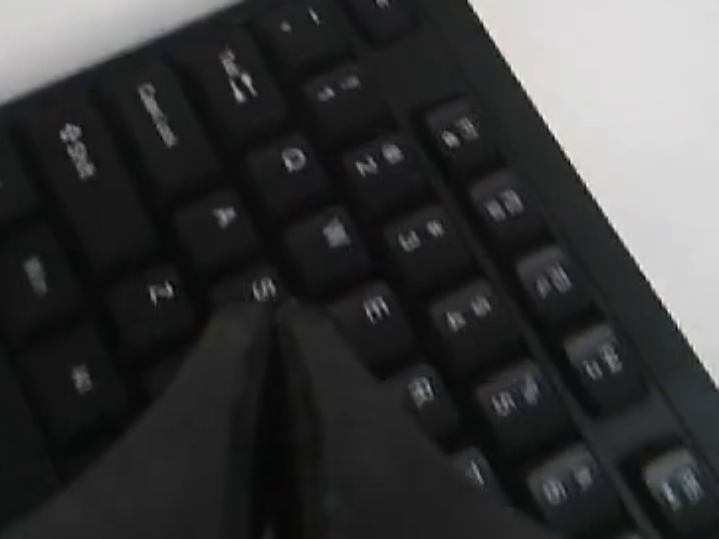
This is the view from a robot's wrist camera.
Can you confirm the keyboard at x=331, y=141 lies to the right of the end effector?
Yes.
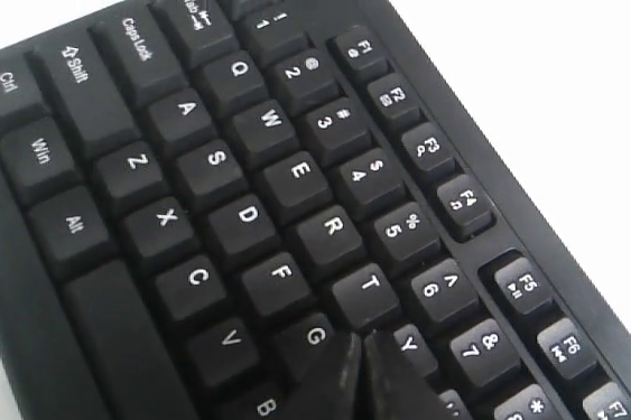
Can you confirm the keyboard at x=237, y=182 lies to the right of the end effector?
No.
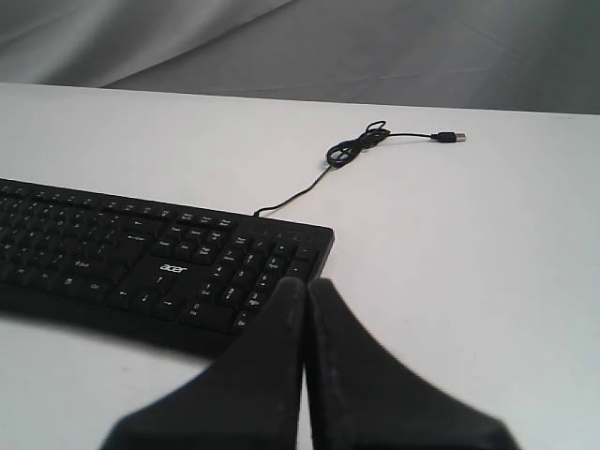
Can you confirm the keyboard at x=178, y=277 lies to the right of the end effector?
No.
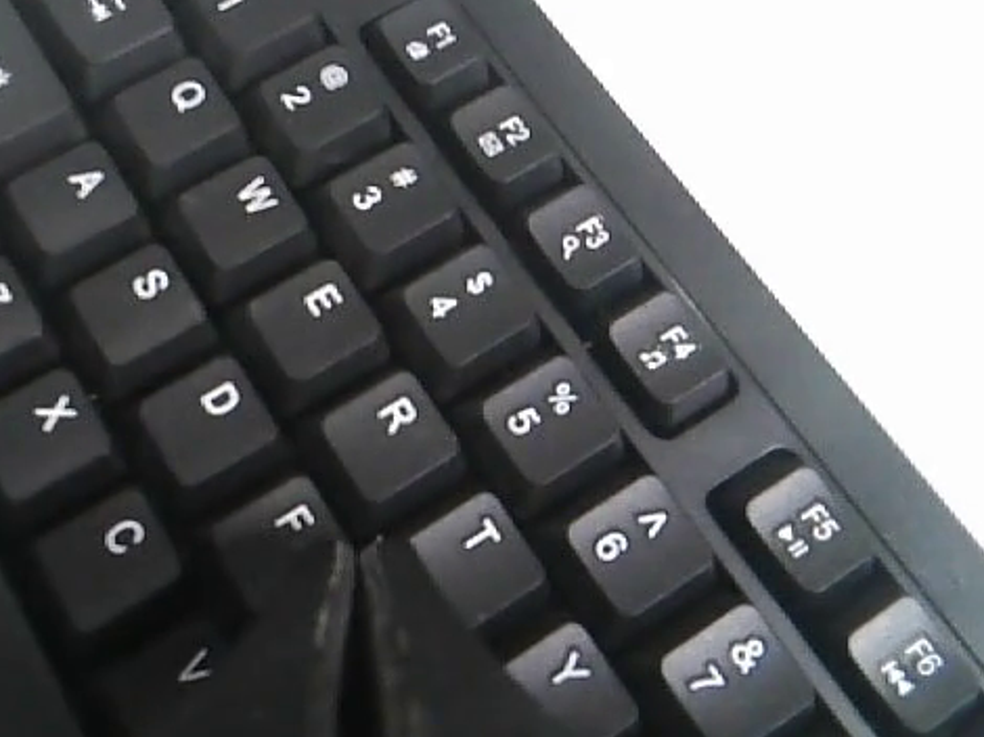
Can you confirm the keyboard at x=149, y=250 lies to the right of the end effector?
No.
